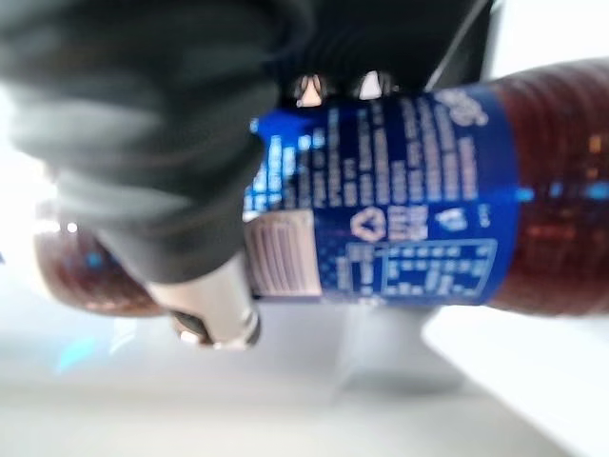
[request] For the point at column 473, row 305 and the point at column 153, row 97, how much farther from the camera is the first (centimeters)?
[reply] roughly 4.9 cm
[request] How far off is the point at column 501, row 211 from whoever took this picture (centimeters)?
[reply] roughly 7.4 cm
[request] What depth does the camera see the point at column 596, row 87 at (centimeters)?
[reply] roughly 7.1 cm
[request] Compute the norm of the vector from the point at column 327, row 256 to the point at column 501, row 211. Use centimeters.
[reply] roughly 4.4 cm
[request] Estimate how far the point at column 153, row 97 lies from the point at column 473, row 305 in the physical scene. Use centimeters.
[reply] roughly 9.9 cm
